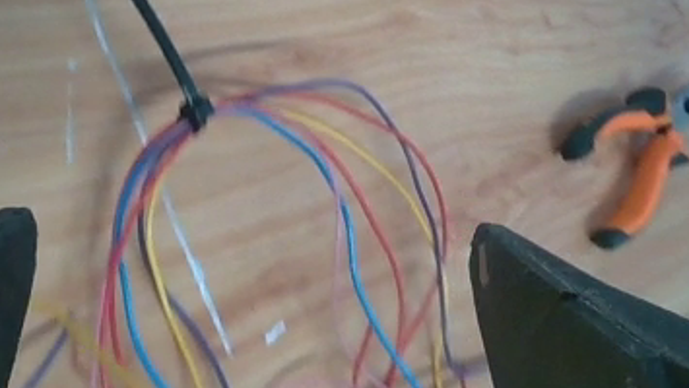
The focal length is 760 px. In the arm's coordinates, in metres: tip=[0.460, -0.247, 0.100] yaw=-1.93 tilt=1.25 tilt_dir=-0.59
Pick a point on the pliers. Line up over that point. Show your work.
Pliers: pixel (660, 113)
Going straight down, the gripper lands at: (82, 275)
Error right in the picture ≈ 0.309 m
Error up in the picture ≈ 0.113 m
Picture right, in the arm's axes = (cos(yaw), sin(yaw)) = (cos(-1.93), sin(-1.93)) = (-0.352, -0.936)
Picture up, in the arm's axes = (-sin(yaw), cos(yaw)) = (0.936, -0.352)
Move = error right · picture right + error up · picture up = 0.309 · (-0.352, -0.936) + 0.113 · (0.936, -0.352) = (-0.003, -0.329) m
Target = tip + move = (0.460, -0.247) + (-0.003, -0.329) = (0.457, -0.576) m
Distance to move = √((-0.003)² + (-0.329)²) = 0.329 m
Lined up already (within 0.02 m)? 0.329 ≥ 0.02, so no
